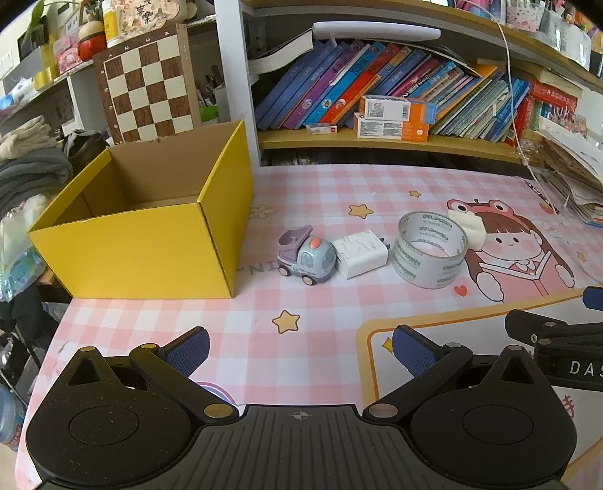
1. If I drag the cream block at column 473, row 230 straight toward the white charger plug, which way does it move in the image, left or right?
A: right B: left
B
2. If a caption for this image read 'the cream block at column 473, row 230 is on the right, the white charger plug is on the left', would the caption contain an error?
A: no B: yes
A
